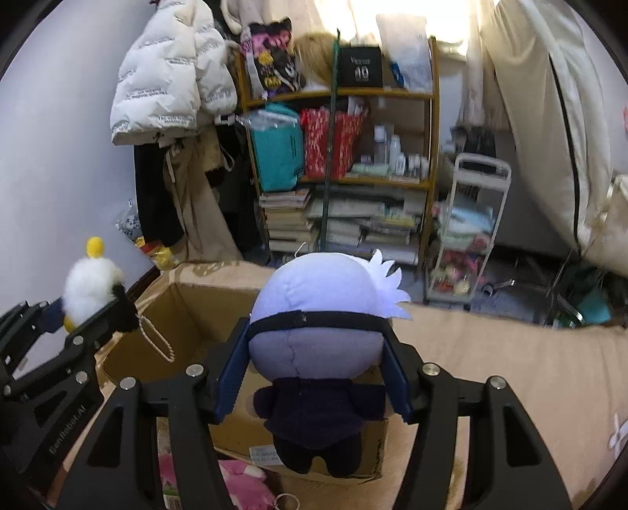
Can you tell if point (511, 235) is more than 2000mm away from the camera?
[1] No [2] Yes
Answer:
[1]
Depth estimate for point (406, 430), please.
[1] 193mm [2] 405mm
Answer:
[1]
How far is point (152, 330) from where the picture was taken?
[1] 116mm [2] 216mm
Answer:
[2]
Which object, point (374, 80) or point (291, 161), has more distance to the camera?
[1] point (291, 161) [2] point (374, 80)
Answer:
[1]
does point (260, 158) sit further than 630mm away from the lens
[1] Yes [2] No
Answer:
[1]
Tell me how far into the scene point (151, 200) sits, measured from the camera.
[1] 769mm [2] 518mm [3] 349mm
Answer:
[1]
